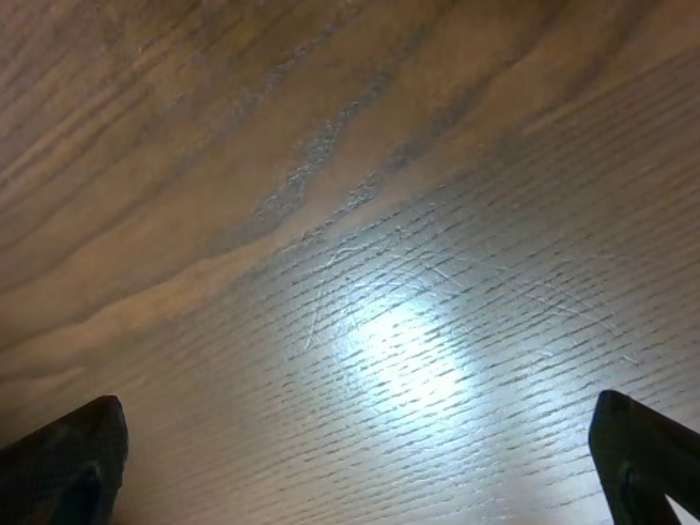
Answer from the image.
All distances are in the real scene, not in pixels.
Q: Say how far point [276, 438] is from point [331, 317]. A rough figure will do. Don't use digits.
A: seven centimetres
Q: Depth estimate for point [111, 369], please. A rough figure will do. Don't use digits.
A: twenty-two centimetres
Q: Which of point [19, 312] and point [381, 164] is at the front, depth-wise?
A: point [381, 164]
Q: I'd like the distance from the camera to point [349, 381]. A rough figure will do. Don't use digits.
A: twenty-one centimetres
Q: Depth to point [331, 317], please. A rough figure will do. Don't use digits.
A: nineteen centimetres
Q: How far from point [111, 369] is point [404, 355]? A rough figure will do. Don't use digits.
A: fourteen centimetres
